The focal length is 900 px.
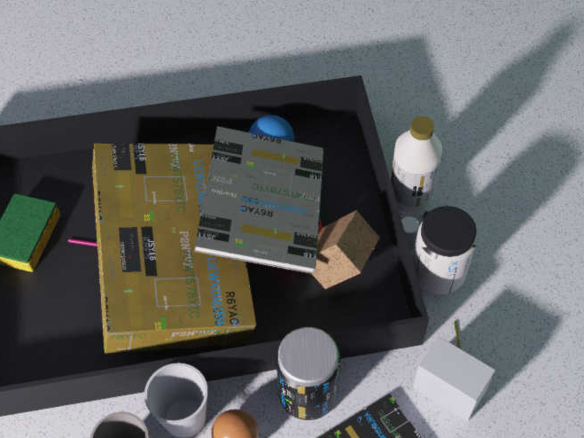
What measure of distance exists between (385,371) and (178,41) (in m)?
0.646

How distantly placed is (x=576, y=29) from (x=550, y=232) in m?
0.397

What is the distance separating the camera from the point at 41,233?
1222mm

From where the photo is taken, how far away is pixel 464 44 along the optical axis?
4.705 feet

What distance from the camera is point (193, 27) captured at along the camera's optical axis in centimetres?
146.3

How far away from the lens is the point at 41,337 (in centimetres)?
117.3

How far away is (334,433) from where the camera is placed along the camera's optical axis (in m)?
1.088

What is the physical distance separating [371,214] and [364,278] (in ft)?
0.343

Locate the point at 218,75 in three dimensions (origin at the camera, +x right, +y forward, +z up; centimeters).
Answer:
(-11.5, 140.8, 22.4)

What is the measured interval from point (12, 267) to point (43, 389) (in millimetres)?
222

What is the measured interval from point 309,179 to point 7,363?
1.512 ft

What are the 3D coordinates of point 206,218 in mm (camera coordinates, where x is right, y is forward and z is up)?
(-108, 1132, 1)

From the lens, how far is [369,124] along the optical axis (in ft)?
4.171

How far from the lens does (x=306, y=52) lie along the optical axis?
4.693 ft

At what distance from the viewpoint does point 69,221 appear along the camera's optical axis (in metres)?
1.267

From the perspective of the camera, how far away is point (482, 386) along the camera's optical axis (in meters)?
1.053

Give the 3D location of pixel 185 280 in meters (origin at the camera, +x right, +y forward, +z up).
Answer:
(-0.134, 1.129, -0.078)
